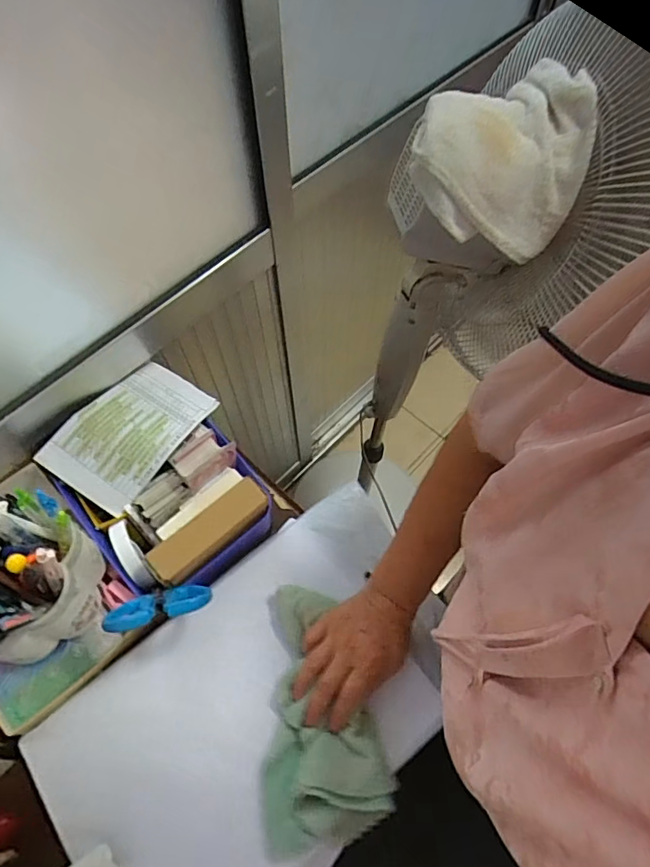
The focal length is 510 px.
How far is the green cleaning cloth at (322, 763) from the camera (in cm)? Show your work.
Opposite edges: (298, 586), (298, 855)
Physical size ~ 27.7 cm
Size in pixels = 855 - 586 = 269 px
Distance from the camera = focal length * physical size / size in pixels = 510 * 27.7 / 269 = 52.5 cm
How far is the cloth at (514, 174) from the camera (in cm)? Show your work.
Opposite edges: (535, 65), (533, 258)
Physical size ~ 19.5 cm
Size in pixels = sqrt((535 - 533)**2 + (258 - 65)**2) = 193 px
Distance from the camera = focal length * physical size / size in pixels = 510 * 19.5 / 193 = 51.5 cm
